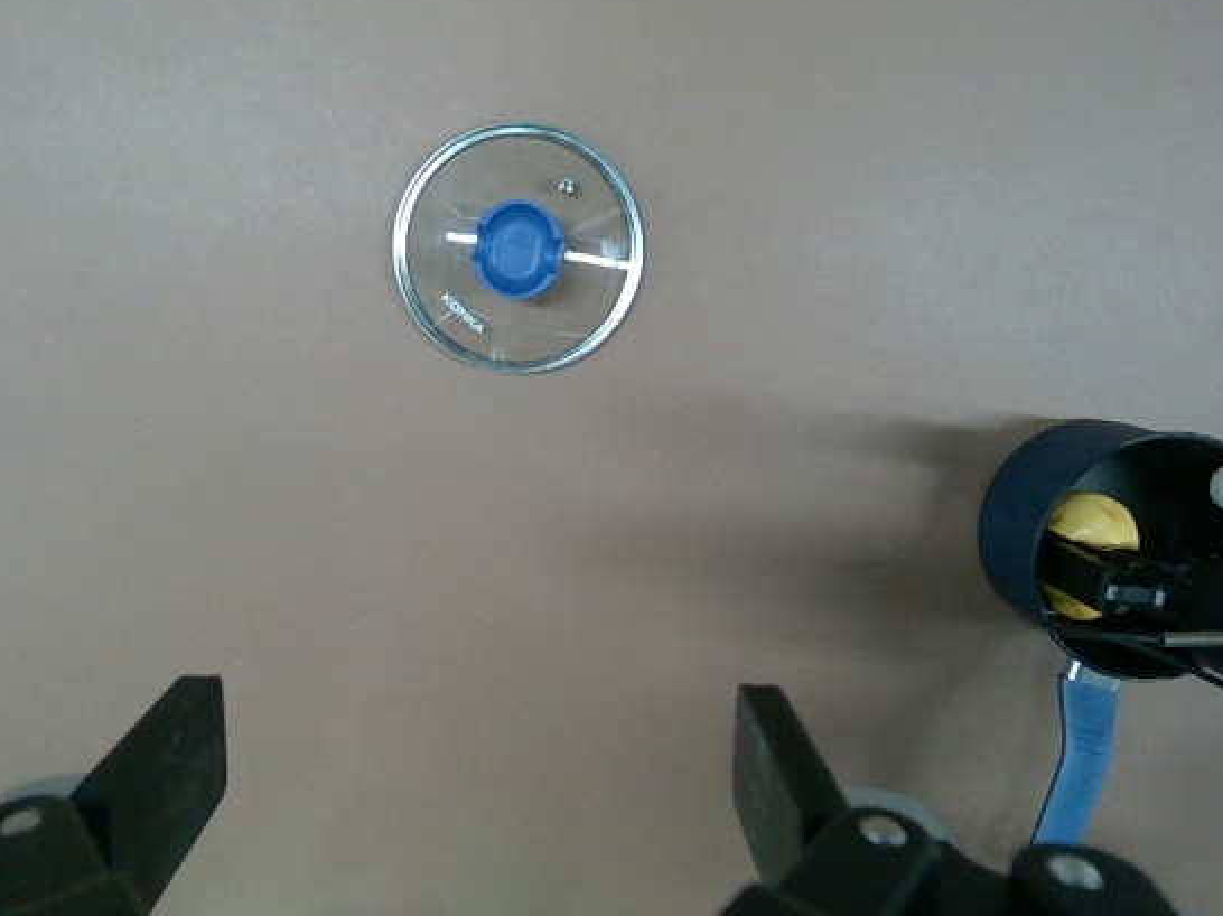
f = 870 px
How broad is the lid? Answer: Roughly 171 mm
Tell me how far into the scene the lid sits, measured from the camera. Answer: Roughly 549 mm
